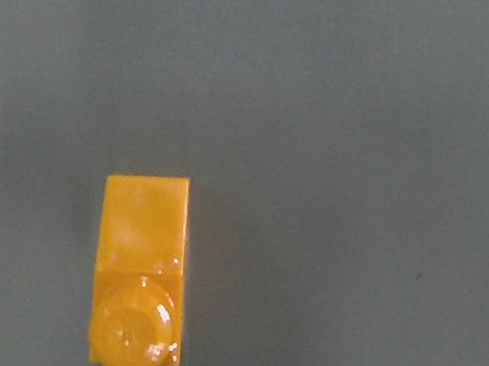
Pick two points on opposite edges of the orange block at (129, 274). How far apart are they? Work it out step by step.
True span ≈ 3.0 cm
Edge pixels: (95, 273), (183, 278)
Apparent span = sqrt((183 - 95)^2 + (278 - 273)^2) = 88 px
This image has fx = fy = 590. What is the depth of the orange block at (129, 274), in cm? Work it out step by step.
Distance = focal length * true span / apparent span = 590 * 3.0 / 88 = 20.1 cm
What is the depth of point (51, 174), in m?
0.24
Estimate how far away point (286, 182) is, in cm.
24.2
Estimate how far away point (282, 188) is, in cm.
24.2
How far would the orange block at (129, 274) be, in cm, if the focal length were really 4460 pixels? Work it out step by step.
Distance = focal length * true span / apparent span = 4460 * 3.0 / 88 = 152.0 cm
